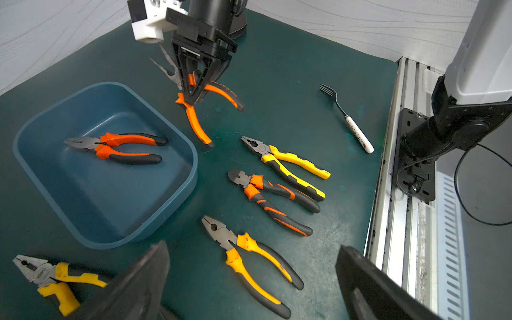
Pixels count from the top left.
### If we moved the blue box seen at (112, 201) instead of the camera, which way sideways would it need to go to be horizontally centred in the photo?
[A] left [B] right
[B]

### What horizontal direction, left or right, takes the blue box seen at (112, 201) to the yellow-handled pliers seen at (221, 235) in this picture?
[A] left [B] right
[B]

